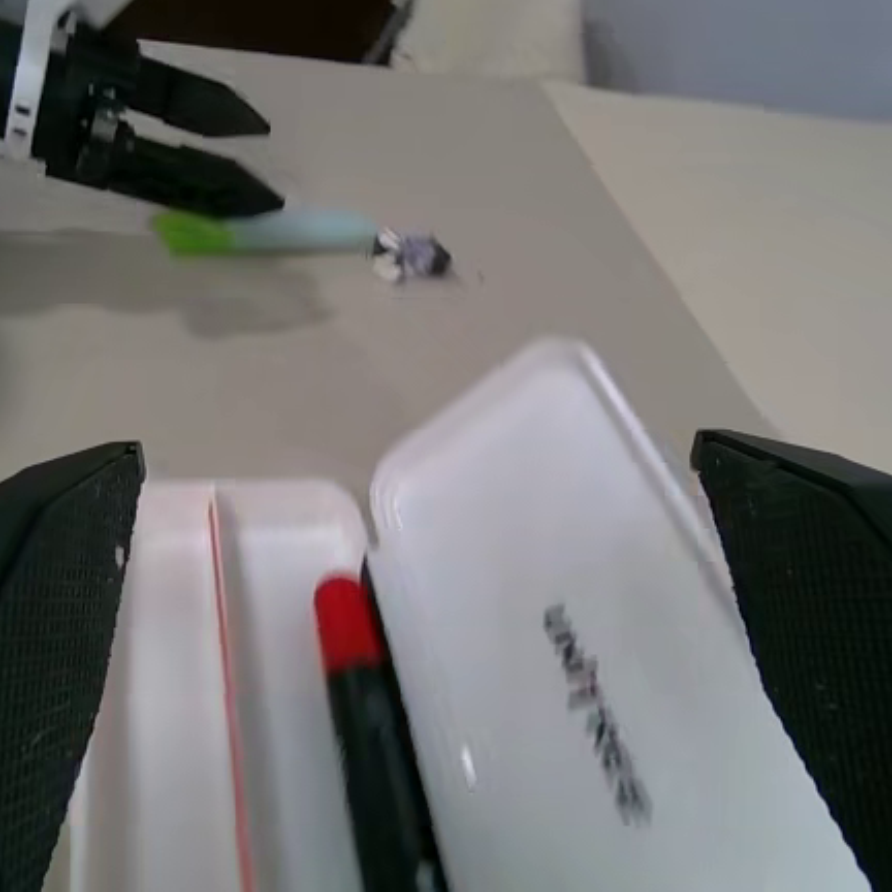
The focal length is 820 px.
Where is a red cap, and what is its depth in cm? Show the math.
Pixel: (347, 632)
Edges: (319, 627), (369, 618)
Size in the image = √((369 − 319)² + (627 − 618)²) = 51 px
Actual size ≈ 1.5 cm
Distance = focal length × actual size / size in the image = 820 × 1.5 / 51 = 24.1 cm
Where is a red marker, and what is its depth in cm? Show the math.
Pixel: (393, 841)
Edges: (342, 743), (402, 729)
Size in the image = √((402 − 342)² + (743 − 729)²) = 62 px
Actual size ≈ 1.6 cm
Distance = focal length × actual size / size in the image = 820 × 1.6 / 62 = 21.2 cm
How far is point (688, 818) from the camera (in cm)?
17.3
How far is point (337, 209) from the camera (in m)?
0.464
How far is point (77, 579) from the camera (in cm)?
7.8
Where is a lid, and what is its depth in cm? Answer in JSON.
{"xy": [599, 736], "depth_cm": 19.5}
